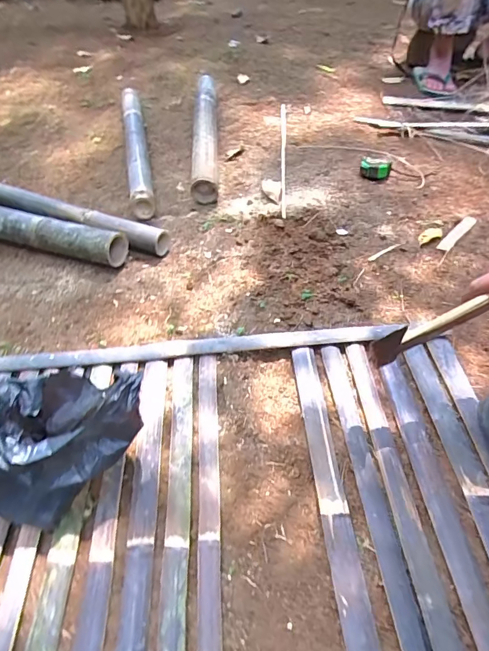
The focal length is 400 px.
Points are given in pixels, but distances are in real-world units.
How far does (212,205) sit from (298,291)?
359 mm

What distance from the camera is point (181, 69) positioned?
159.2cm

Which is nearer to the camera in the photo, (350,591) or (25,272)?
(350,591)

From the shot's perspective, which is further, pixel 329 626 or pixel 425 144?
pixel 425 144

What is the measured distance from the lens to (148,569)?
0.472 metres

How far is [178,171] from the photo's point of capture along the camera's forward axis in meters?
1.123

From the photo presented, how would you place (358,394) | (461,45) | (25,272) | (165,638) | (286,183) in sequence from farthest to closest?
(461,45), (286,183), (25,272), (358,394), (165,638)

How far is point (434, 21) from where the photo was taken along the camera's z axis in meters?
1.263

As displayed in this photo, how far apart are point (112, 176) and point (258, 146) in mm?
438

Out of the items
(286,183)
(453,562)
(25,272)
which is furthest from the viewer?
(286,183)

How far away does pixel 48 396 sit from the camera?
1.792 ft

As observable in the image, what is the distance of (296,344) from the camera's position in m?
0.669

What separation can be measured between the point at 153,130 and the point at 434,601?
1375 mm

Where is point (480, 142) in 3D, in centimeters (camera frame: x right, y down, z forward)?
(68.8, -53.4, 116.7)

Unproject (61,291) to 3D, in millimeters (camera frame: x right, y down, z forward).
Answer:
(-371, -69, 813)

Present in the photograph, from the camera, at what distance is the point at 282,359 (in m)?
0.676

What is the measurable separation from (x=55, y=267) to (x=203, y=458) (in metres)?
0.553

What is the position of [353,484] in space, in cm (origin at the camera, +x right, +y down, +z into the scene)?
(14.6, 21.2, 53.4)

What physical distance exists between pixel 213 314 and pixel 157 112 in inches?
39.44

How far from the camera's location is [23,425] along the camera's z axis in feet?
1.665

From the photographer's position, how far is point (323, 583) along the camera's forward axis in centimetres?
47.0

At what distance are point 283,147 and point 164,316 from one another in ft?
2.362

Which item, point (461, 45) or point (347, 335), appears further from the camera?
point (461, 45)
